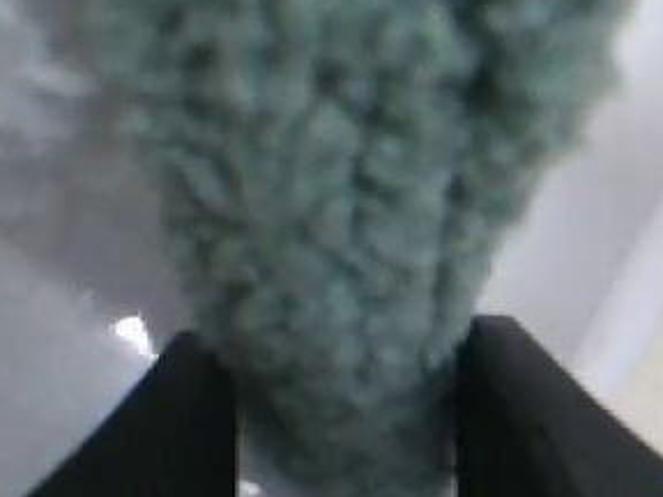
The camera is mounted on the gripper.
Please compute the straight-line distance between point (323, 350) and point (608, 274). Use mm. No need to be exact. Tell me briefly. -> Roughly 74 mm.
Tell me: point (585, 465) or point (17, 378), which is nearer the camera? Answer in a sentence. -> I'd say point (585, 465).
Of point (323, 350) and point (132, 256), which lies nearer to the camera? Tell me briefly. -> Looks like point (323, 350).
